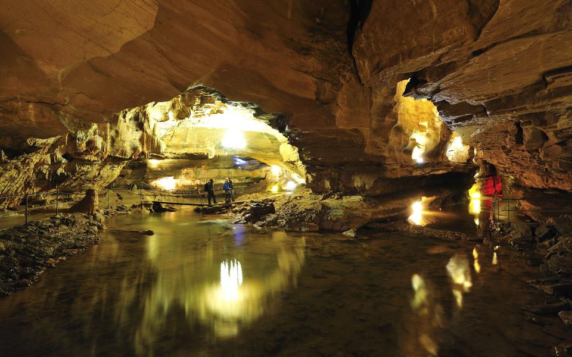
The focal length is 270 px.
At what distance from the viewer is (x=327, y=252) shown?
21.6ft

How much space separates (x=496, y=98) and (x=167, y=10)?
677 cm

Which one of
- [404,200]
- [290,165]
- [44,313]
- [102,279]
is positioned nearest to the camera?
[44,313]

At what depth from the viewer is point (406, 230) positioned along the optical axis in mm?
9156

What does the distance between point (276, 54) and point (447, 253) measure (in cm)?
614

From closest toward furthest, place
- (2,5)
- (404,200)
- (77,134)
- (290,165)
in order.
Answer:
(2,5), (77,134), (404,200), (290,165)

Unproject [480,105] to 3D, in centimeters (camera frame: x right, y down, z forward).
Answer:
(470, -176, 652)

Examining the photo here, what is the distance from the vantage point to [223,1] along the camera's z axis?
15.2ft

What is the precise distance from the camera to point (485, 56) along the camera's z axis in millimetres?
4742

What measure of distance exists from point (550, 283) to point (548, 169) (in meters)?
5.91

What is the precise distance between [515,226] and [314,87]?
7.16 meters

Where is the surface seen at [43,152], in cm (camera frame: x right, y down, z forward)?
(-700, -75, 778)

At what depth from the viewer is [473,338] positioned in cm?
306

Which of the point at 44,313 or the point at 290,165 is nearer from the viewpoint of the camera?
the point at 44,313

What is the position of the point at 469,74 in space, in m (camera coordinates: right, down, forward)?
(3.60, -2.05, 5.29)

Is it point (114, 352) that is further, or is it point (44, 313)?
point (44, 313)

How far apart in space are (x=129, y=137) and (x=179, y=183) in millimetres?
12856

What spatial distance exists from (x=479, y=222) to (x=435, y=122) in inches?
174

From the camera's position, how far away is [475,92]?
5906mm

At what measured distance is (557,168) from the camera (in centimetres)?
771

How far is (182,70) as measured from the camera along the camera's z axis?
4.66 m

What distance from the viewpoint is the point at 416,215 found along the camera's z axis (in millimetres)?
12820

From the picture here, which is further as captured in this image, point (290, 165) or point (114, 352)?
point (290, 165)
